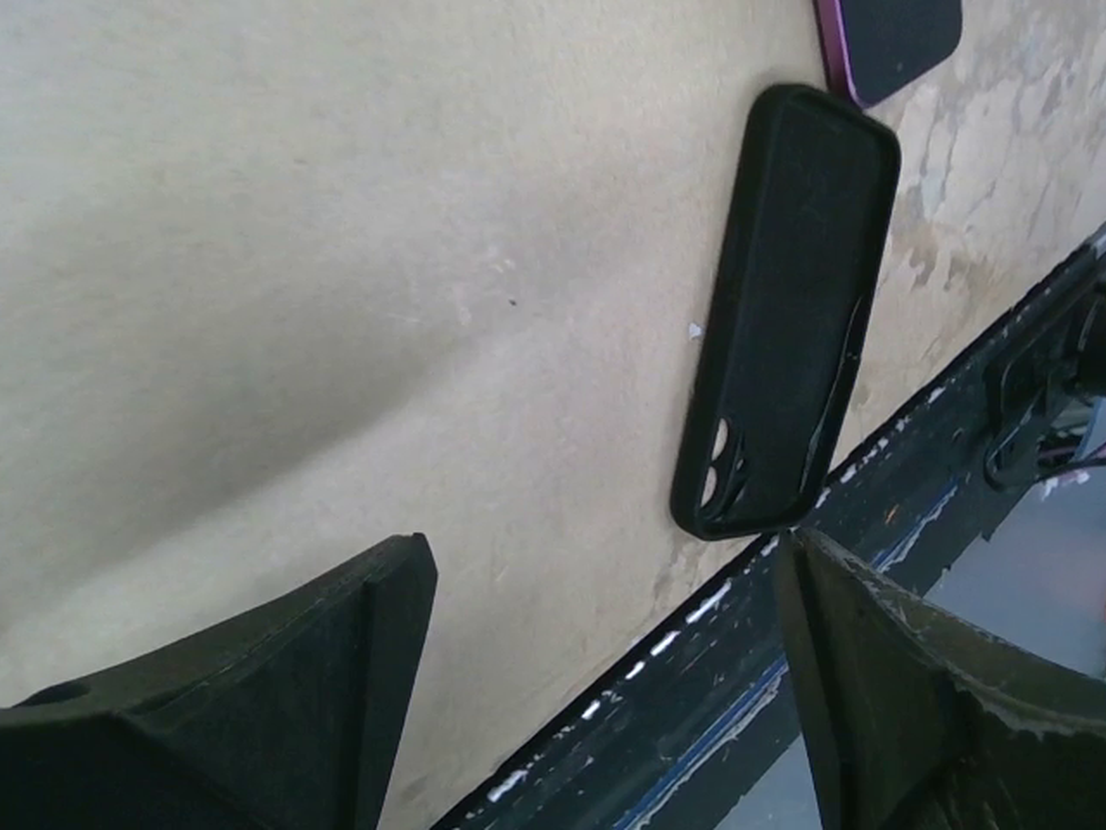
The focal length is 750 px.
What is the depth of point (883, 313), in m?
0.311
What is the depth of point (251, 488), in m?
0.163
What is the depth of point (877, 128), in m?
0.257
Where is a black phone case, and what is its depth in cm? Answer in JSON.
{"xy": [819, 156], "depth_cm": 24.9}
